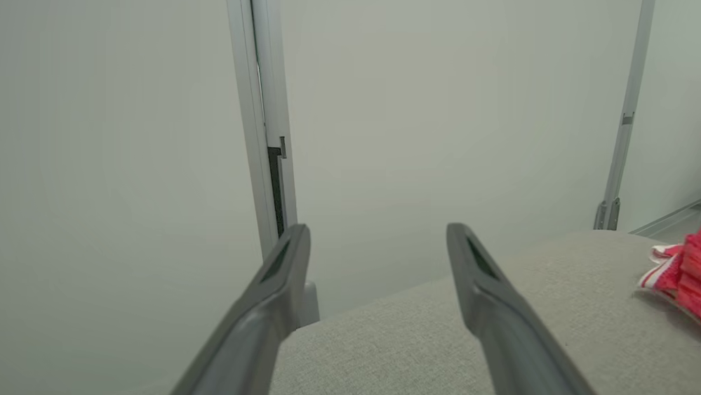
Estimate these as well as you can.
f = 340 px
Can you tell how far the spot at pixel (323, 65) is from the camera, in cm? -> It's 56.3 cm away.
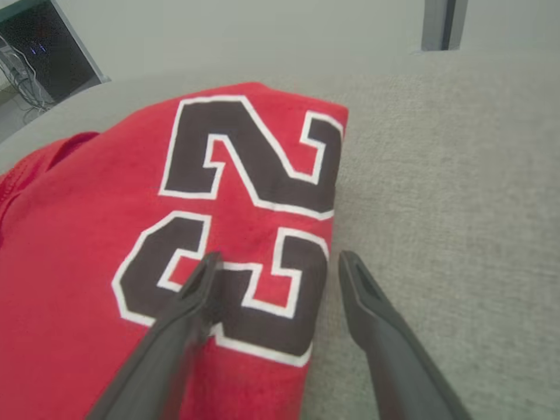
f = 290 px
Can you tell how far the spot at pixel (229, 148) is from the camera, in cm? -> It's 11.0 cm away.
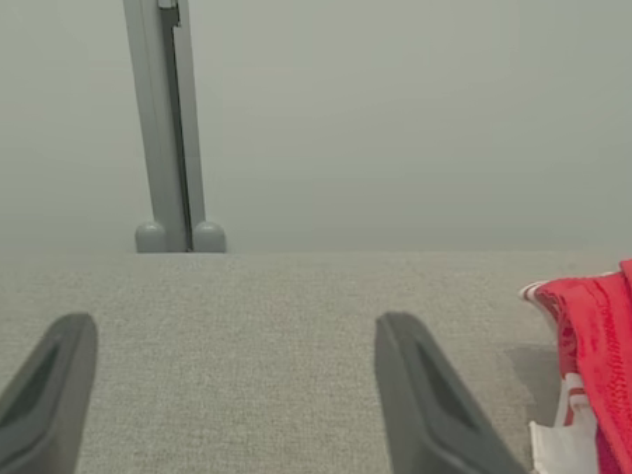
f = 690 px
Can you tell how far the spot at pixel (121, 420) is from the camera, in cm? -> It's 32.6 cm away.
